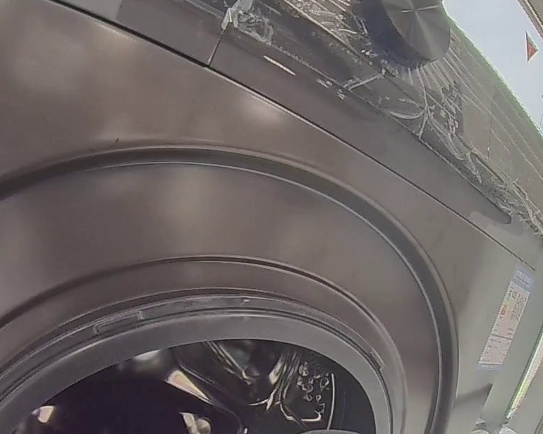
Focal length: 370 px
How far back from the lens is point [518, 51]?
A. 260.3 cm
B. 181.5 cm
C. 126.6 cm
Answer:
C
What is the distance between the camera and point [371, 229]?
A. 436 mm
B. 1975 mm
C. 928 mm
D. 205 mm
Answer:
D
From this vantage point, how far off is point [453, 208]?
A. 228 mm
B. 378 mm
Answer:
A
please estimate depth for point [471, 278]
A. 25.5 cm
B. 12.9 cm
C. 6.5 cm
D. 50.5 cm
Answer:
A
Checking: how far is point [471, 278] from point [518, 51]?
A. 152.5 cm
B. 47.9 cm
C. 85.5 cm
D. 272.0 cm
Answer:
A
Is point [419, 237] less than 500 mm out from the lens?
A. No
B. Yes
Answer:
B
